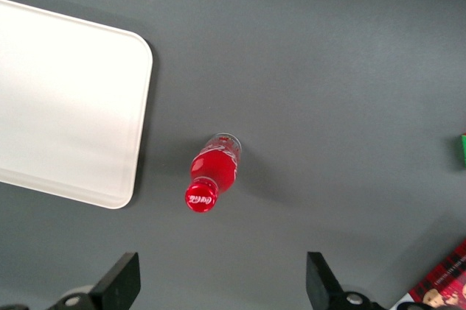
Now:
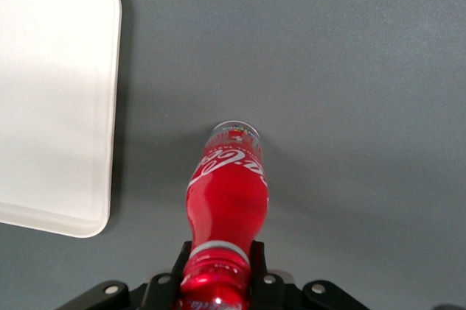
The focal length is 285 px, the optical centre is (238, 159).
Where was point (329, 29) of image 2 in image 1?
[278, 77]
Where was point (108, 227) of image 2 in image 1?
[130, 204]
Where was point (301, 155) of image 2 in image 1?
[263, 155]
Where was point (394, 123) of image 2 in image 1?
[323, 136]
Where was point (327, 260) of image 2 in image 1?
[283, 234]
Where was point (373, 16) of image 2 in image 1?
[305, 70]
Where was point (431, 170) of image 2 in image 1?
[351, 169]
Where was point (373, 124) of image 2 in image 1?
[309, 136]
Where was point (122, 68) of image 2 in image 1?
[150, 95]
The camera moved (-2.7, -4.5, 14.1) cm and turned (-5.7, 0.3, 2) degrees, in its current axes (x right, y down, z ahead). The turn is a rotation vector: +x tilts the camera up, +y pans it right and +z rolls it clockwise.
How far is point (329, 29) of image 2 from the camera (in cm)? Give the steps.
Match in image 1: (278, 77)
Lens distortion: small
Corrected for the turn = (278, 77) rotated by (5.7, -0.3, -2) degrees = (274, 44)
Disparity in x = 274 - 329 = -55 px
Pixels from centre = 274 - 238 = 36 px
Depth = (focal length * move right - pixels from centre * move ahead) / disparity = (285 * (-2.7) - 36 * 14.1) / (-55) = (-769.5 - 507.6) / (-55) = -1277.1 / (-55) = 23.2 cm
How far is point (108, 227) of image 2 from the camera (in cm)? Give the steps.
Match in image 1: (130, 204)
Lens distortion: small
Corrected for the turn = (130, 204) rotated by (5.7, -0.3, -2) degrees = (131, 179)
Disparity in y = 179 - 227 = -48 px
Pixels from centre = 179 - 159 = 20 px
Depth = (focal length * move down - pixels from centre * move ahead) / disparity = (285 * (-4.5) - 20 * 14.1) / (-48) = (-1282.5 - 282) / (-48) = -1564.5 / (-48) = 32.6 cm
